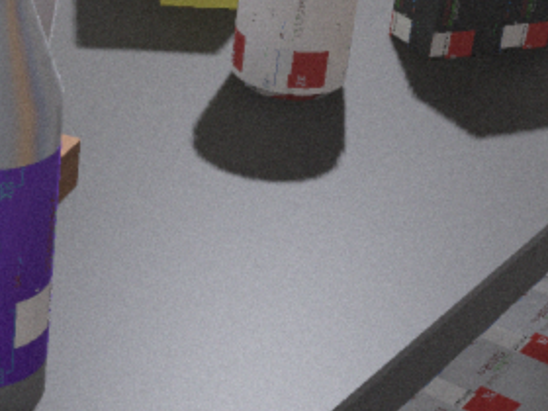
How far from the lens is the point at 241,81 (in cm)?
77.8

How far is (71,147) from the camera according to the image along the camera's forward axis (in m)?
0.632

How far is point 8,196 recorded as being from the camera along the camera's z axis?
1.486ft

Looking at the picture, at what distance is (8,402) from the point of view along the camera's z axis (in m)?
0.492

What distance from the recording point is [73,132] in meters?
0.699

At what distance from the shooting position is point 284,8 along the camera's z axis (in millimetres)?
735

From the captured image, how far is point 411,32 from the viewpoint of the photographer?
2.764 feet
